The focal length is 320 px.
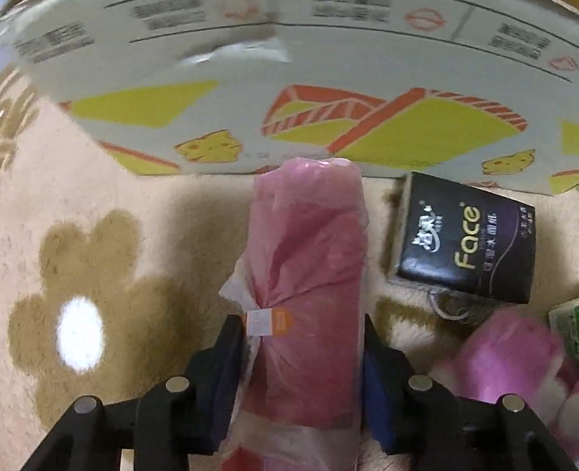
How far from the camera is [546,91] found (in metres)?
0.06

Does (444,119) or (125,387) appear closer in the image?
(444,119)

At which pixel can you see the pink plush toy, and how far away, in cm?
(525,370), 8.1 cm

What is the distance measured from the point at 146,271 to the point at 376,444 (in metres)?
0.13

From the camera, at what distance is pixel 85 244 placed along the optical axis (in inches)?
5.52

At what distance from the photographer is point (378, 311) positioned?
12.8 centimetres

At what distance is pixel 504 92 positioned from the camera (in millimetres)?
71

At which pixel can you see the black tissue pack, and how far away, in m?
(465, 246), 0.114 m

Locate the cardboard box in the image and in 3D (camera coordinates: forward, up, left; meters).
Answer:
(344,75), at (0.077, 0.043, -0.014)

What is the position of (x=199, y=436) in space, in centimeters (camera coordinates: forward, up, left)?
(6.3, -4.8, 2.2)

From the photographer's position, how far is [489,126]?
0.09 metres

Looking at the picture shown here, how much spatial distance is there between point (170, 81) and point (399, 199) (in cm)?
11.0

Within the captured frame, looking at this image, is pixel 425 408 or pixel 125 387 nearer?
pixel 425 408

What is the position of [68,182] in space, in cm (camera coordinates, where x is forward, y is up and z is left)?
(15.1, 3.2, 12.9)

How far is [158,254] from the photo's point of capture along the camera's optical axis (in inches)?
5.39

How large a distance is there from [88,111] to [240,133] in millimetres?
57

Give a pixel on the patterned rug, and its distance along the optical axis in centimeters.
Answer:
[45,225], 14.4 centimeters

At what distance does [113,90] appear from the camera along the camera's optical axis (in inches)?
3.11

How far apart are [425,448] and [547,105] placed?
10.4 cm

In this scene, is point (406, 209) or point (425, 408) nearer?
point (425, 408)

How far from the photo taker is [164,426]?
60 mm
